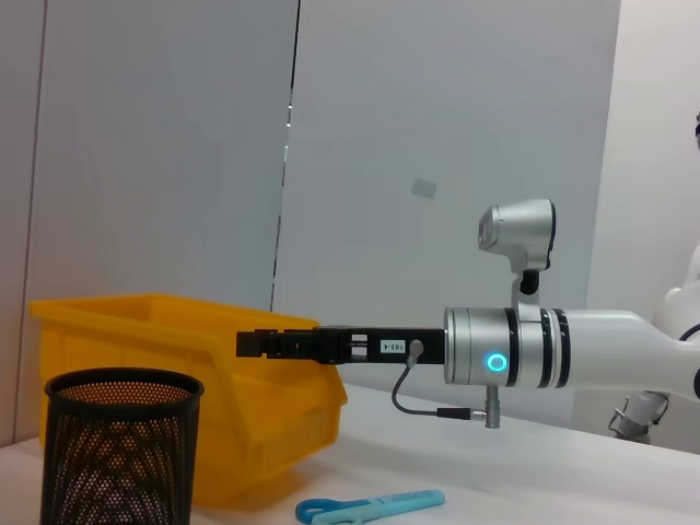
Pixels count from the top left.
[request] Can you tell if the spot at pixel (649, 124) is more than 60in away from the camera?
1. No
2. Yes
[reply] 2
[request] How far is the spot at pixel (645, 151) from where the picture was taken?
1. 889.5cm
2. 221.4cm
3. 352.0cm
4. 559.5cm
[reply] 2
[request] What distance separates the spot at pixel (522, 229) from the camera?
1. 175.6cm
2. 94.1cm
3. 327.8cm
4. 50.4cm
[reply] 4
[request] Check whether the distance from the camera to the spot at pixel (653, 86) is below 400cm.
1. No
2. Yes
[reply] 2
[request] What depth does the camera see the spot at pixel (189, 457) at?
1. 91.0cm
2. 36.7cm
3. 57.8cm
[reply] 2
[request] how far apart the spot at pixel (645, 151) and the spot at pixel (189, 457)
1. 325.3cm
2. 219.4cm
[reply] 2
